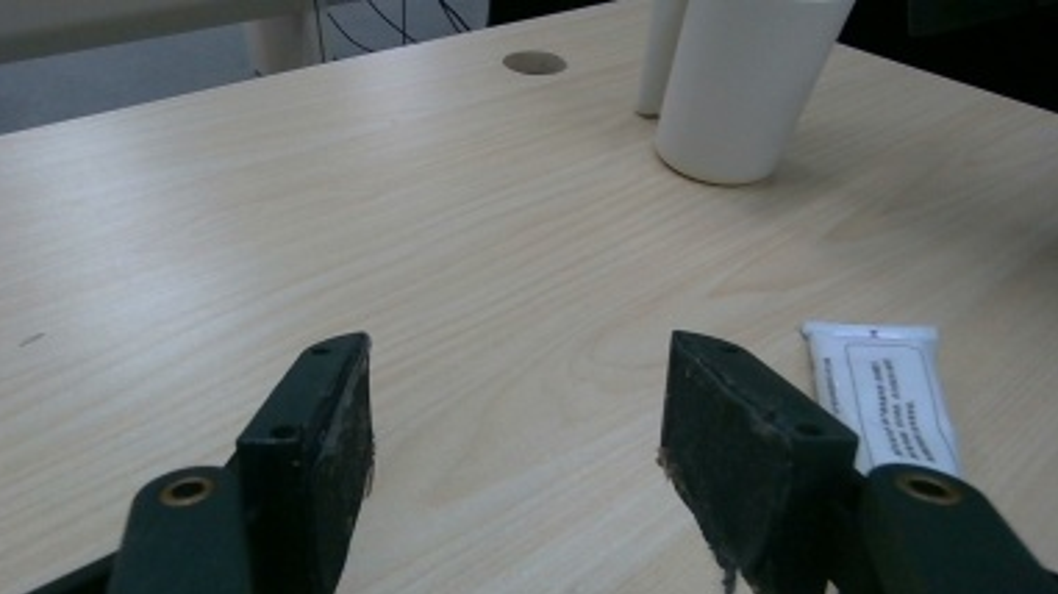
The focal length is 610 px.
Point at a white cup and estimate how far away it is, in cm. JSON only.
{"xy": [756, 43], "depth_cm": 27.9}
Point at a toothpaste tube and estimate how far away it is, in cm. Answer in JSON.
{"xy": [876, 365], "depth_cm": 22.1}
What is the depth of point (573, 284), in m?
0.275
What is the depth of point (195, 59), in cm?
204.1
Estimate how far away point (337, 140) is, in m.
0.366
